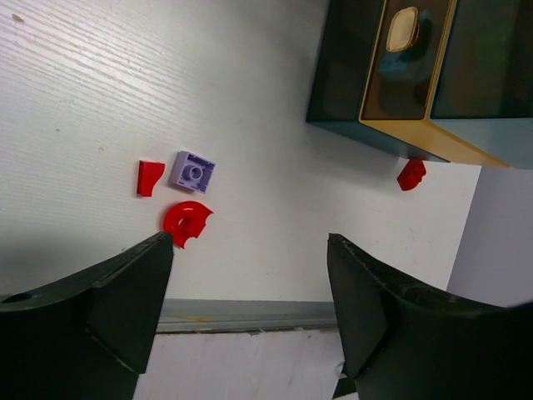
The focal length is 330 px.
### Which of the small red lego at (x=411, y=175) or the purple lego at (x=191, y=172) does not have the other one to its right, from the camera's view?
the small red lego

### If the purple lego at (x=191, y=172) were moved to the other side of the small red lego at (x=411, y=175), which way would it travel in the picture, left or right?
right

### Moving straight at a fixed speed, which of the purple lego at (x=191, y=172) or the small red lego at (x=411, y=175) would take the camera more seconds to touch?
the small red lego

